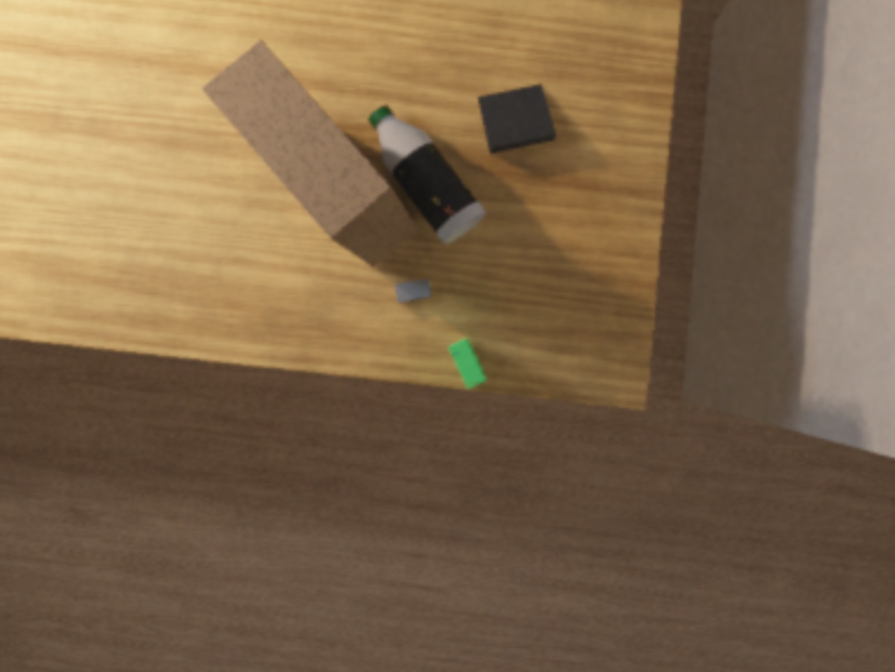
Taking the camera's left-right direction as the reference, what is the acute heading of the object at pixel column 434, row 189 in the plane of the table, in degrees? 53
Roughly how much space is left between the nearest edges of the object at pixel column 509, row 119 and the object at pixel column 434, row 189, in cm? 5.0
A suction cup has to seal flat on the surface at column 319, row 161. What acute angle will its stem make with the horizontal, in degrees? 90
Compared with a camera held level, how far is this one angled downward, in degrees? 87
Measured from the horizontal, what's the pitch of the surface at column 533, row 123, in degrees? 20
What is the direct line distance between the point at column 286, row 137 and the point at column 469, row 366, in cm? 30.5
